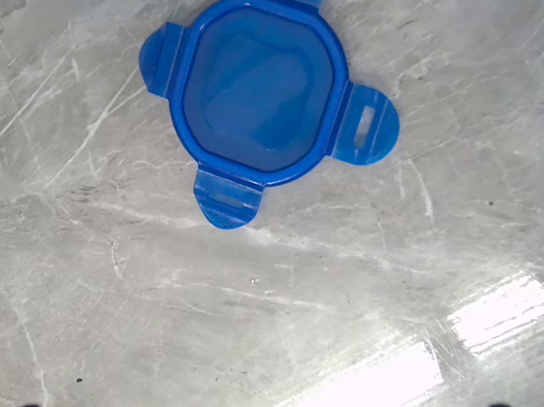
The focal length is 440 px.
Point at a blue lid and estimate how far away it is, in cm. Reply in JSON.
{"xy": [248, 70], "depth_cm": 21.2}
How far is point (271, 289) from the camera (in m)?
0.227
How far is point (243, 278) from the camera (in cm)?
23.0
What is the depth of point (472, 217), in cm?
20.6
